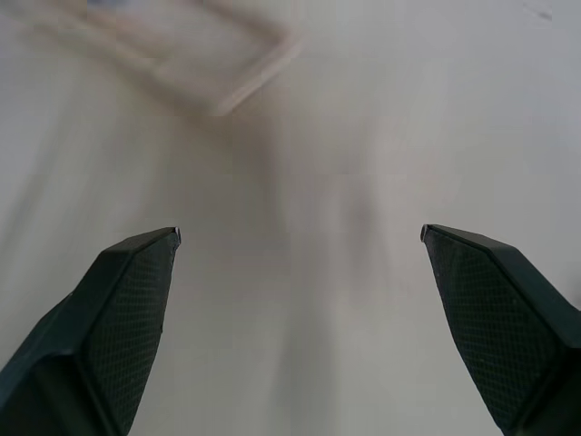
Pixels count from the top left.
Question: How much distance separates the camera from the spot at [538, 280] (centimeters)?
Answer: Approximately 6.7 centimeters.

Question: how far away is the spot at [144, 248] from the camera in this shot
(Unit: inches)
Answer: Estimated at 3.1 inches.

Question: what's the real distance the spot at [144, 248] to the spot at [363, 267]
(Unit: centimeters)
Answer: It comes to 9.6 centimeters.

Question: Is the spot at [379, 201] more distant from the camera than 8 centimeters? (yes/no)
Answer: yes

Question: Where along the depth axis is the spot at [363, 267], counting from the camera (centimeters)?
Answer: Somewhere near 14.9 centimeters.

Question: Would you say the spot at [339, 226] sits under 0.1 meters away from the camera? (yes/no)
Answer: no

